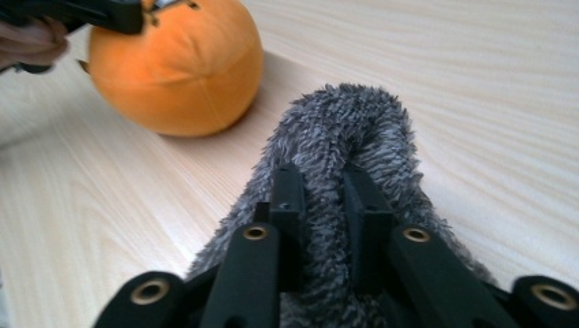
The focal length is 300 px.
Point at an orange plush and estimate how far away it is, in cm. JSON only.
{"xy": [175, 75], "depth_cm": 18.8}
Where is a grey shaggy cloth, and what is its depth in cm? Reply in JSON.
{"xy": [344, 125], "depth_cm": 10.3}
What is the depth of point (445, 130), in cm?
19.6
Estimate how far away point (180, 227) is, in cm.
20.0
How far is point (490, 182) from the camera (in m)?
0.167
